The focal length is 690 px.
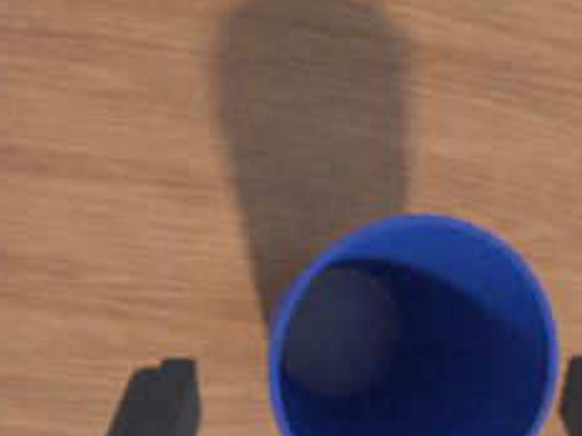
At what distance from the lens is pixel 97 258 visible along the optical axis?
29.7 centimetres

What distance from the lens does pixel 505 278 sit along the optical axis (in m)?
0.215

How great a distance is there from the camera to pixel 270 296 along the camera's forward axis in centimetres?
30.7

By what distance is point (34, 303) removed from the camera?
291 millimetres

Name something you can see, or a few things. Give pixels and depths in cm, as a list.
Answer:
- cup (411, 364): 29.4 cm

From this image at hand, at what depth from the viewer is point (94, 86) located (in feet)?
0.986

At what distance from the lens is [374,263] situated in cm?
28.5
